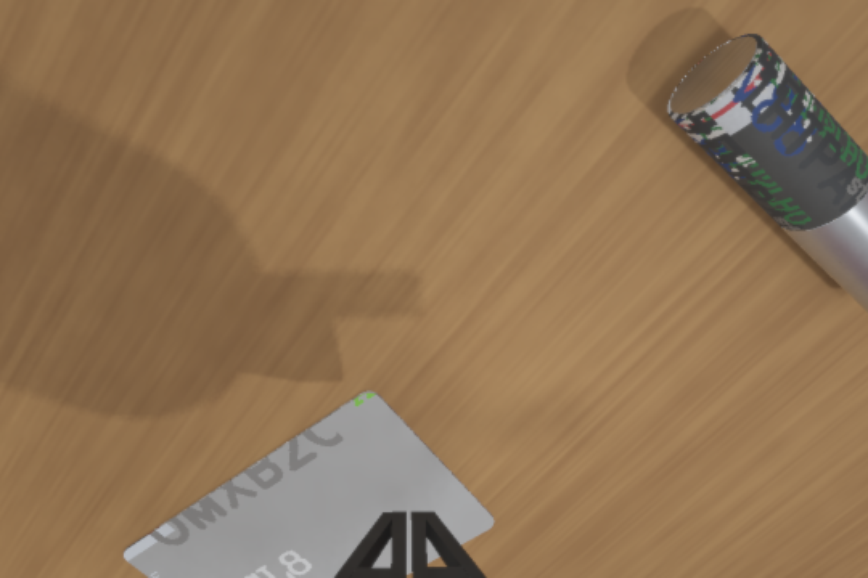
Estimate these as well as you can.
<question>Camera view: the battery seen at (804, 174) left or right of the gripper? Return JSON.</question>
<answer>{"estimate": "right"}</answer>
<question>If we only count the gripper's forward direction, how far is the battery seen at (804, 174) from the fingertips? Answer in cm. Return JSON.</question>
<answer>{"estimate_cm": 1.9}</answer>
<question>Which way should you move, and how far in each direction, so you point directly at the surface at (598, 326)? Answer in cm. Return JSON. Use signs: + is right and up.</question>
<answer>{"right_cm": 4.3, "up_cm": 2.1}</answer>
